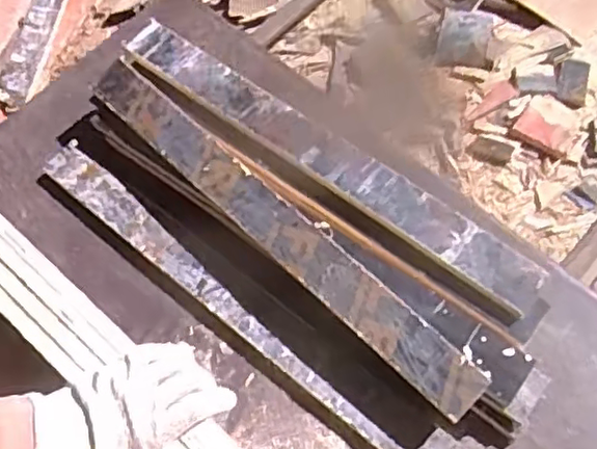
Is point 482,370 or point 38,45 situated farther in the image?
point 38,45

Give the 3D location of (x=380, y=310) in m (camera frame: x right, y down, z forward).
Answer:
(0.074, 0.078, 0.600)

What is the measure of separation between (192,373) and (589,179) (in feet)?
1.637

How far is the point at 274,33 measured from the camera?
35.84 inches

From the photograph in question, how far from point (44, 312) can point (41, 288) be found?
0.082 feet

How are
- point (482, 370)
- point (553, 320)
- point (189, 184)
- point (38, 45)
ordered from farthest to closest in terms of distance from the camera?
point (38, 45), point (189, 184), point (553, 320), point (482, 370)

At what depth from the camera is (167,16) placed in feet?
2.810

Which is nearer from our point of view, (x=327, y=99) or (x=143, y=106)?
(x=143, y=106)

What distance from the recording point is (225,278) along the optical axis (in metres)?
0.683

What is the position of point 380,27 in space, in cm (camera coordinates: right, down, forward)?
(11.3, -27.0, 92.4)

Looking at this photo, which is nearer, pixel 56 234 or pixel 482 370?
pixel 482 370

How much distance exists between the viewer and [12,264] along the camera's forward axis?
0.665 metres

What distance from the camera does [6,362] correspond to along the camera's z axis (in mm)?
702

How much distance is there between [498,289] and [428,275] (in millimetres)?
65

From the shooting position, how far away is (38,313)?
25.27 inches

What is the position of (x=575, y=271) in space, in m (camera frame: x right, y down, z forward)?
(0.296, 0.050, 0.702)

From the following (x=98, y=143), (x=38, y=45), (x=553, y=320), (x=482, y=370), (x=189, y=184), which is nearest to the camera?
(x=482, y=370)

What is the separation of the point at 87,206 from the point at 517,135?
509 millimetres

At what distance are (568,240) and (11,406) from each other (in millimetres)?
566

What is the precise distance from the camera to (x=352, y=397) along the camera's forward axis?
0.607 m

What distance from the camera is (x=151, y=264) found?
71.4 cm

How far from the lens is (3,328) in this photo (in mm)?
713

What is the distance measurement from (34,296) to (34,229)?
0.139m
